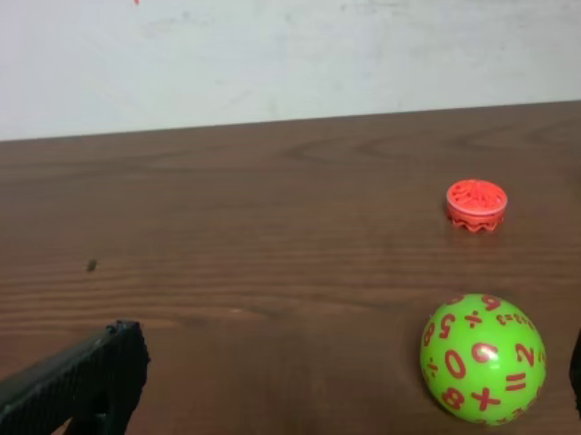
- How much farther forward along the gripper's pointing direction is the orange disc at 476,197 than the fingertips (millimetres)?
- 277 mm.
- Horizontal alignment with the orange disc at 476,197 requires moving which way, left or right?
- Right.
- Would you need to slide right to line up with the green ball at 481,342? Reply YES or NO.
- YES.
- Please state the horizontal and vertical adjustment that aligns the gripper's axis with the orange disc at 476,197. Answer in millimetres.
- Right 108 mm, then down 108 mm.
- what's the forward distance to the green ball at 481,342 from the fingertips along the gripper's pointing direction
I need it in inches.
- 3.6 in.
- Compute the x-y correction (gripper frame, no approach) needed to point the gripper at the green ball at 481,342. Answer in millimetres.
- Right 63 mm, then down 91 mm.
